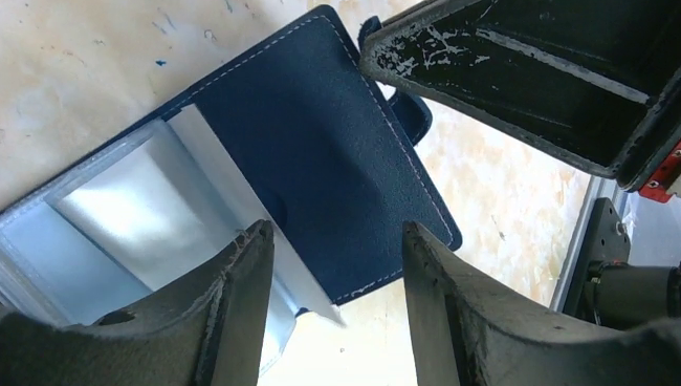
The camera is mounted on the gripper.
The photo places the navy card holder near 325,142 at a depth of 153 millimetres.
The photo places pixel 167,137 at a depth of 161 millimetres.
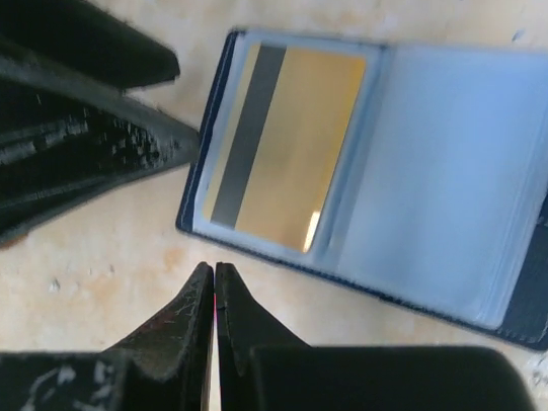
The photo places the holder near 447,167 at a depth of 166 millimetres.
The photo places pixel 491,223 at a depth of 158 millimetres.
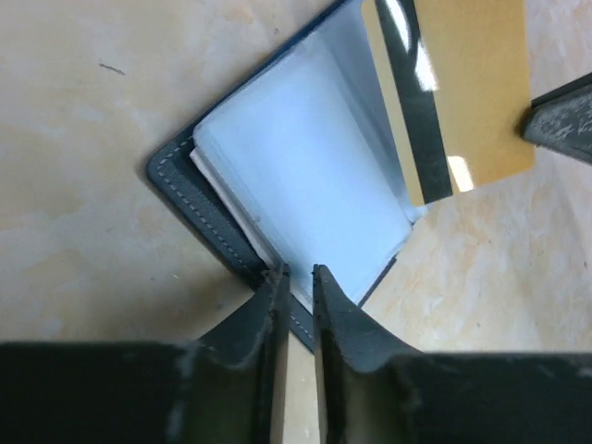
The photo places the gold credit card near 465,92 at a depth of 148 millimetres.
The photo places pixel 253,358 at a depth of 65 millimetres.
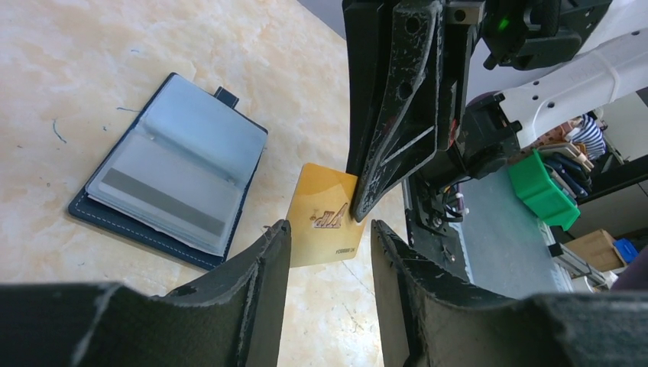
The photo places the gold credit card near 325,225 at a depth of 180 millimetres.
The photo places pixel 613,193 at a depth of 3662 millimetres.
